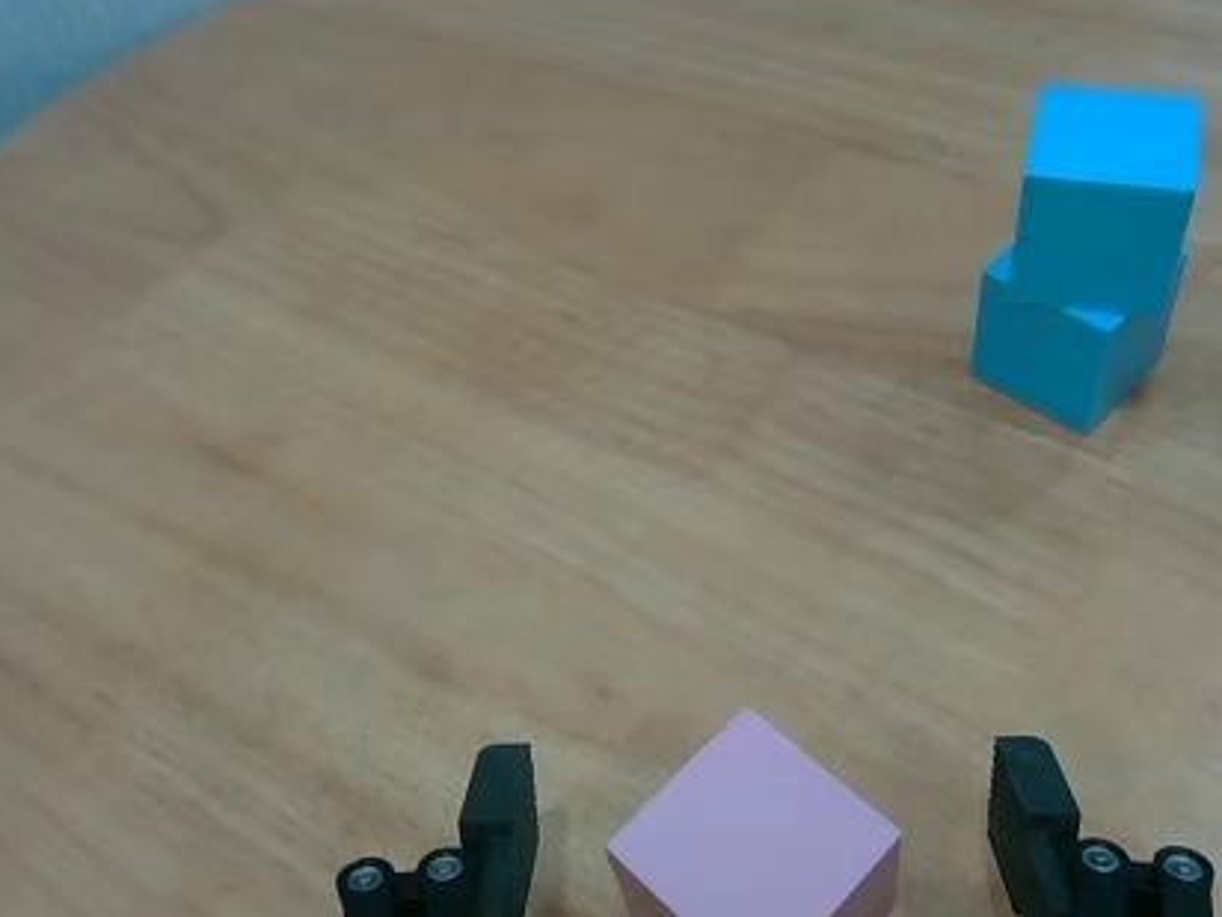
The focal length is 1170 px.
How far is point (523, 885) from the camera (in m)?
0.162
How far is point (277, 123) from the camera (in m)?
0.360
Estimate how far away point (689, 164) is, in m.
0.323
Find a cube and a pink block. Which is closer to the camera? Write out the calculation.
Cube: at (1113, 161), depth ≈ 20.8 cm
Pink block: at (757, 868), depth ≈ 16.0 cm
Comparison: 16.0 < 20.8
Answer: pink block
